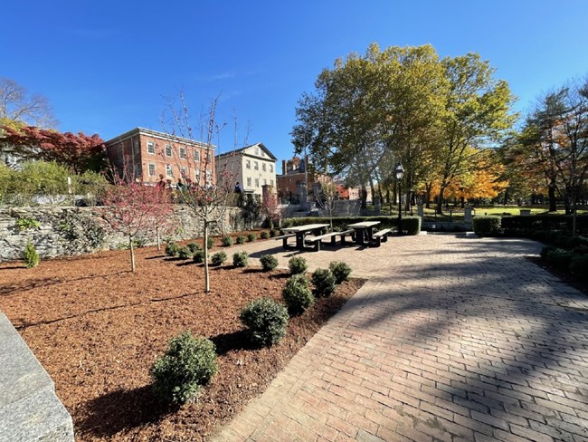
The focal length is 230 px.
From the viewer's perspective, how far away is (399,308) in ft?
14.0

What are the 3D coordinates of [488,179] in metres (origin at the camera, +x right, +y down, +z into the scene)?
(21.03, -4.44, 25.25)

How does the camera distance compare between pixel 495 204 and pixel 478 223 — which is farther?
pixel 495 204

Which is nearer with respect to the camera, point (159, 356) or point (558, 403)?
point (558, 403)

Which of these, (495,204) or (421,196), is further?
(495,204)

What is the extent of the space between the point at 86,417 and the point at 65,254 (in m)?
10.5

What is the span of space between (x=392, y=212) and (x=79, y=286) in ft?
82.3

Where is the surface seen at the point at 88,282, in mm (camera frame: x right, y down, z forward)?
(-5070, 1504, 5766)

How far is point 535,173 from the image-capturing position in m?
15.8

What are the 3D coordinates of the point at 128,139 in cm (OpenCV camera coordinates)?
(-1950, -967, 2764)

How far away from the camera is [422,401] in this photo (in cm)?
224

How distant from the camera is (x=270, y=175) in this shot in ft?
134

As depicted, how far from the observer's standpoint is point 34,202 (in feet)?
32.5

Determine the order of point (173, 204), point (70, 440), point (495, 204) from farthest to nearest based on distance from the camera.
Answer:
point (495, 204) > point (173, 204) > point (70, 440)

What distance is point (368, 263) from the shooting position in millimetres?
7812

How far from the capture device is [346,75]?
19062mm

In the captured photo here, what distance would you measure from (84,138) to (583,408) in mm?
38050

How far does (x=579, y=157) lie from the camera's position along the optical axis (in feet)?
35.0

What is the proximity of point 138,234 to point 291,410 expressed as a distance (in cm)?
1241

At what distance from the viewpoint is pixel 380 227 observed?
1585cm

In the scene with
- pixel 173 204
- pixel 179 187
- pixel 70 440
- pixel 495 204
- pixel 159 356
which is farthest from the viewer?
pixel 495 204

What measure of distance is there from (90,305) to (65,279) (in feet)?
8.47

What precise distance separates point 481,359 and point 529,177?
21.6 metres
